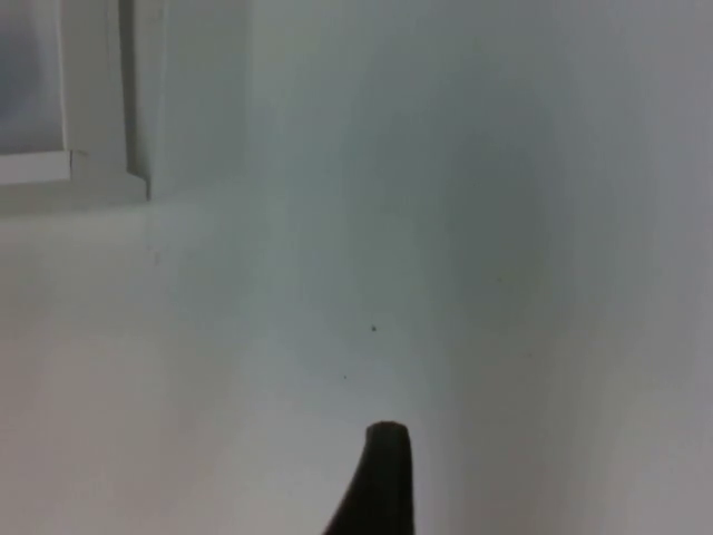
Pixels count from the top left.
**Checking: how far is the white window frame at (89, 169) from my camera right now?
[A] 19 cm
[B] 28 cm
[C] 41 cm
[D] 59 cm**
[B]

